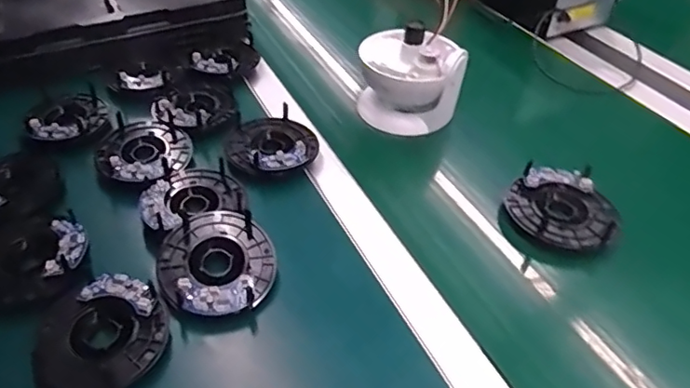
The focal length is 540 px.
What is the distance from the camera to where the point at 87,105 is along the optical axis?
635 millimetres

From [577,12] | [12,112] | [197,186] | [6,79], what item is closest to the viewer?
[197,186]

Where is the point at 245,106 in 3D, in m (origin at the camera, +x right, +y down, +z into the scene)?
(-0.123, -0.107, 0.653)

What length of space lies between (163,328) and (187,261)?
0.216ft

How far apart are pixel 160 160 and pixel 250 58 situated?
246mm

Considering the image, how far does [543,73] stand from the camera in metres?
0.903

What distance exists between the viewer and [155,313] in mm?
431

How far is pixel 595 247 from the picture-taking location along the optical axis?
1.762 feet

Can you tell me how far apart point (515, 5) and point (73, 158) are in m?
0.671

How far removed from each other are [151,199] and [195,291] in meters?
0.121

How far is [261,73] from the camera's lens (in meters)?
0.739

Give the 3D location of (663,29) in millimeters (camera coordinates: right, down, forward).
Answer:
(889, -469, 1657)

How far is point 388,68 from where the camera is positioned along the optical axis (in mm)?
629

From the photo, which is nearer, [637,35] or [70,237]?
[70,237]

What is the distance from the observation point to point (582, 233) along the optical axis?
55.1cm

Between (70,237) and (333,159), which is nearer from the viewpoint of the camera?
(70,237)

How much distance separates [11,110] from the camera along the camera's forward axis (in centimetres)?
61.7

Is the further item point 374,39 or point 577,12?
point 577,12

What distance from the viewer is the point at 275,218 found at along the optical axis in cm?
54.1

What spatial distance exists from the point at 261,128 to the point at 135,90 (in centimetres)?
18.6

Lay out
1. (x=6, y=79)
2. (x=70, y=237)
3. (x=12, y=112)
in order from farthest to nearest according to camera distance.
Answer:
1. (x=6, y=79)
2. (x=12, y=112)
3. (x=70, y=237)

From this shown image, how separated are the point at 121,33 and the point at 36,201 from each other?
31.1 centimetres

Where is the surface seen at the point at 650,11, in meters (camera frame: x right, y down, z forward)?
(0.852, -0.518, 1.648)
